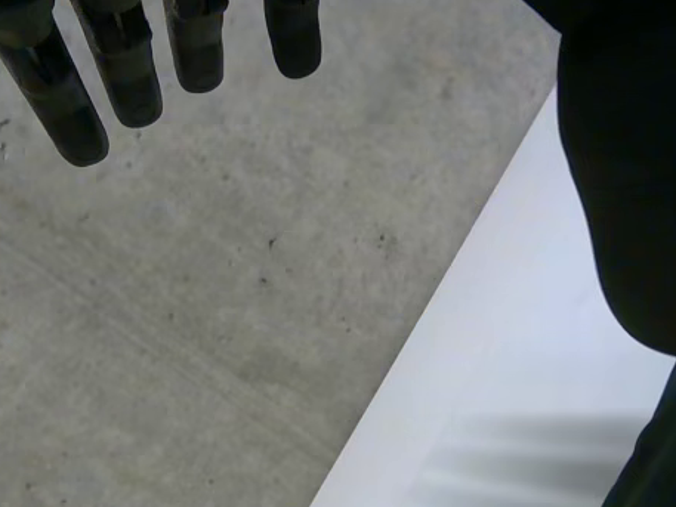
> Can you tell if the spot at pixel x=271, y=83 is closer to the camera than the spot at pixel x=181, y=281? Answer in JSON.
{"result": false}
> The spot at pixel x=525, y=147 and the spot at pixel x=92, y=286: which of them is farther from the lens? Answer in JSON.
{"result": "spot at pixel x=525, y=147"}
> What's the camera's distance to the spot at pixel x=379, y=228 in millimeters? Answer in JSON.
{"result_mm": 614}
